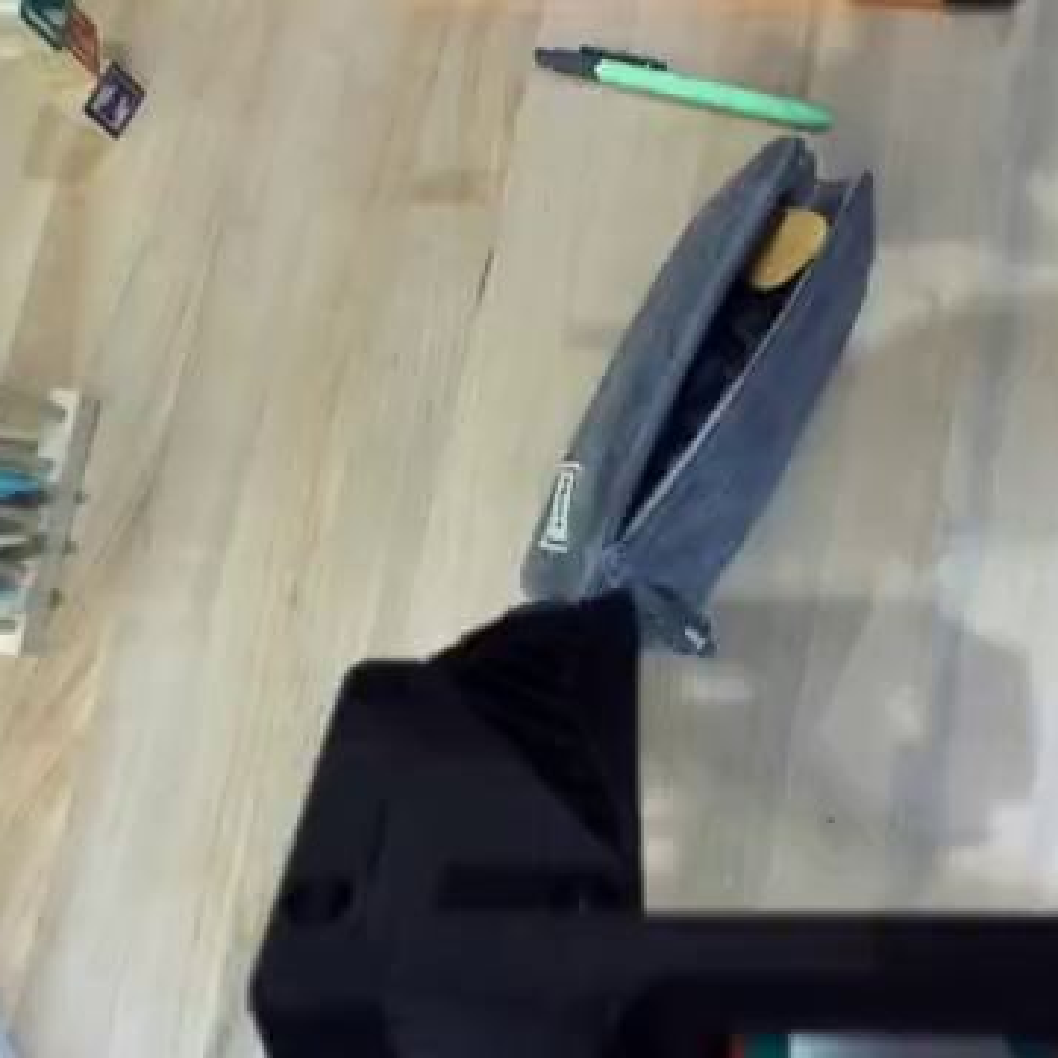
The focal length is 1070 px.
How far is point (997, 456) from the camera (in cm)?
48.0
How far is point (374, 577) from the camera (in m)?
0.496
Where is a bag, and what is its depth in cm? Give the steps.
Position in the image: (665, 480)
Endpoints: (619, 348), (802, 428)
Size in the image = √((802 − 619)² + (428 − 348)²) = 200 px
True size ≈ 8.0 cm
Depth = focal length × true size / size in the image = 1070 × 8.0 / 200 = 42.8 cm
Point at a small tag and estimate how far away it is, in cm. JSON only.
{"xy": [553, 542], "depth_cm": 44.6}
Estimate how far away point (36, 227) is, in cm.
53.8
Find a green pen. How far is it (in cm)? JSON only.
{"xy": [612, 69], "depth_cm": 51.4}
